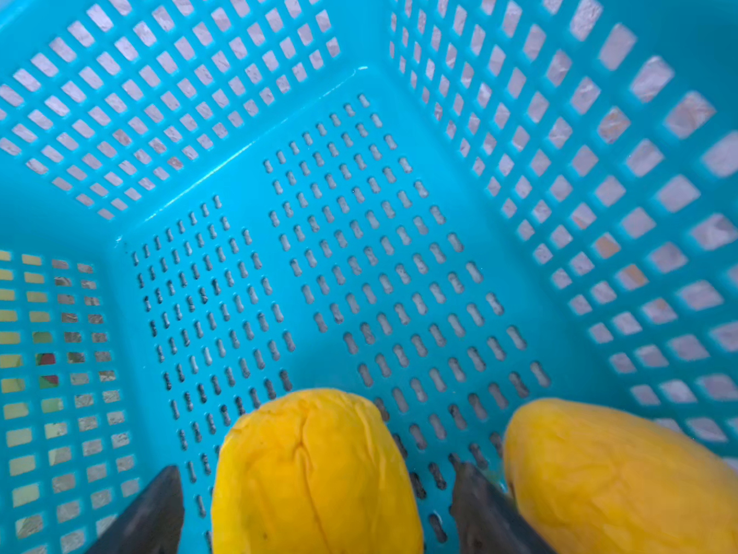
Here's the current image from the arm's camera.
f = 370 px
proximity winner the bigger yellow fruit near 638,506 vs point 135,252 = bigger yellow fruit near 638,506
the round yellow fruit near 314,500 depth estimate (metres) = 0.107
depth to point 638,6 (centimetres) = 8.4
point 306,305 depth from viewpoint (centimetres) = 18.1
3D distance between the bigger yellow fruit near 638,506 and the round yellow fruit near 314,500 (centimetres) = 7.8
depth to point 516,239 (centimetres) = 16.1
